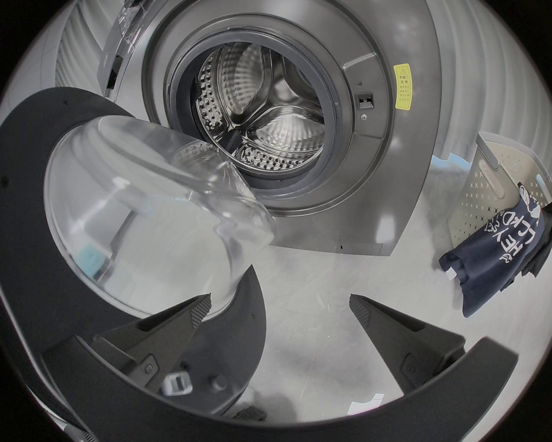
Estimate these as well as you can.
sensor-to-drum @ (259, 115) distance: 0.469 m.
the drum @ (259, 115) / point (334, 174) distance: 0.406 m.
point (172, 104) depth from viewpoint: 0.199 m.
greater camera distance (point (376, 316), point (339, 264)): Point (339, 264).
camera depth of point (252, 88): 0.383 m.
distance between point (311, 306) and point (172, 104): 0.638 m.
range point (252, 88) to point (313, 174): 0.395 m.
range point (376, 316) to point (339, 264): 0.459 m.
